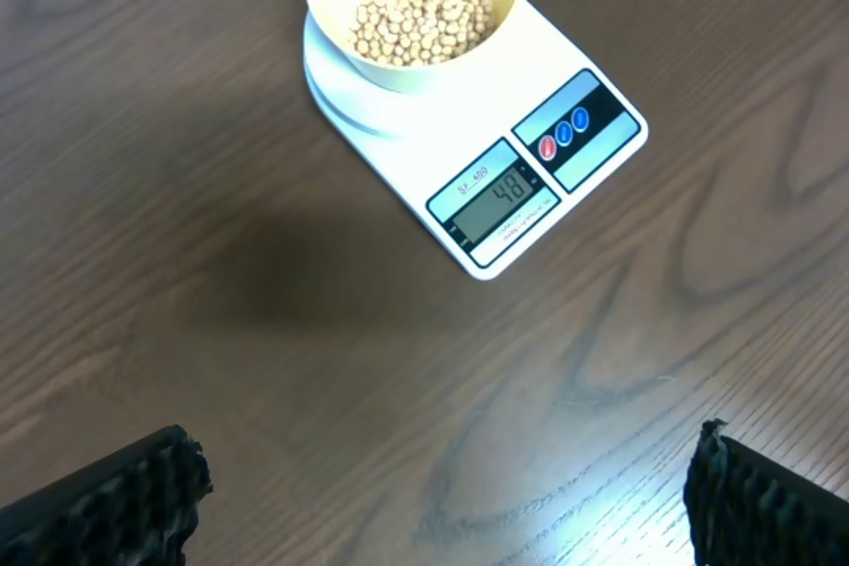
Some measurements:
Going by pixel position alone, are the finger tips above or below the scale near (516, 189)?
Below
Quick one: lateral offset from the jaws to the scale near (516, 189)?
0.043 m to the right
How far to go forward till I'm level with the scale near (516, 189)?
Around 0.243 m
